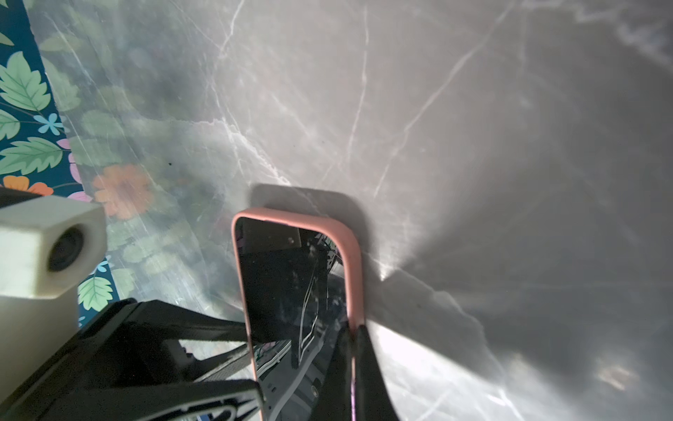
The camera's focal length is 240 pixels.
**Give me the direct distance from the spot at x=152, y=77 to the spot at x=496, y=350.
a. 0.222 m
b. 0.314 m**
a

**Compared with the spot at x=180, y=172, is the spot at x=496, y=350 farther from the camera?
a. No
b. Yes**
a

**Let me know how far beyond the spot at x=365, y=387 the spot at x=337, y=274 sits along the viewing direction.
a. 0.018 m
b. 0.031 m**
b

